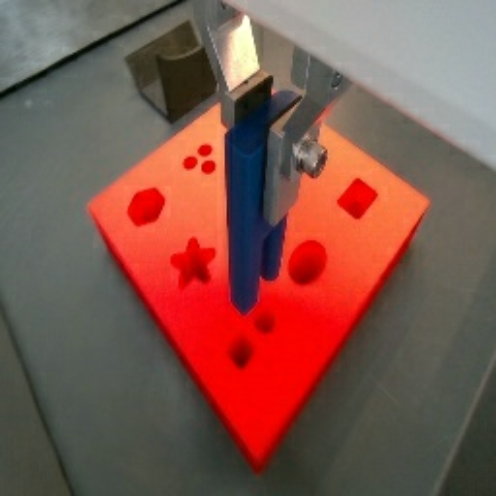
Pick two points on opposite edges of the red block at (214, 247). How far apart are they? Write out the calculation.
Real size ≈ 23.4 cm
Edge pixels: (115, 183), (347, 334)
Size in the image = √((347 − 115)² + (334 − 183)²) = 277 px
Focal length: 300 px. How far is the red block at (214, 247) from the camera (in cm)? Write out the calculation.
Depth = focal length × real size / size in the image = 300 × 23.4 / 277 = 25.3 cm
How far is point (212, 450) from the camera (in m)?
0.23
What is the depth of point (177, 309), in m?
0.23
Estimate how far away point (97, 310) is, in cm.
29.0
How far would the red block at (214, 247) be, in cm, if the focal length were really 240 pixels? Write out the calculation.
Depth = focal length × real size / size in the image = 240 × 23.4 / 277 = 20.3 cm
